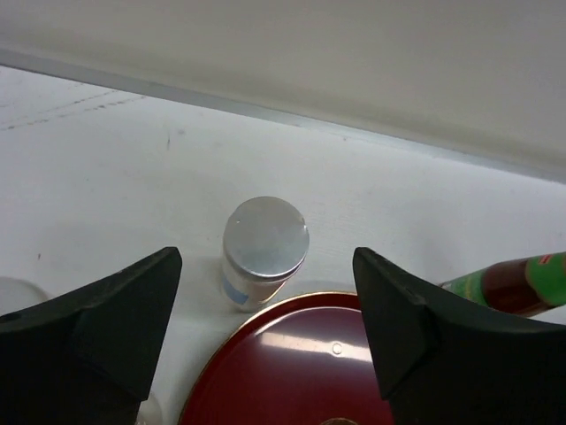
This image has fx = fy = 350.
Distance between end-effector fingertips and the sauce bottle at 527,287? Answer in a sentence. Right now, the sauce bottle at 527,287 is 25.1cm from the gripper tips.
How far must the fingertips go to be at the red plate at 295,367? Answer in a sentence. The Euclidean distance from the gripper fingertips to the red plate is 22.9cm.
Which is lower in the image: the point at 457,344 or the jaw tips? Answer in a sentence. The point at 457,344 is lower in the image.
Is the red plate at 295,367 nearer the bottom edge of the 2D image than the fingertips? Yes.
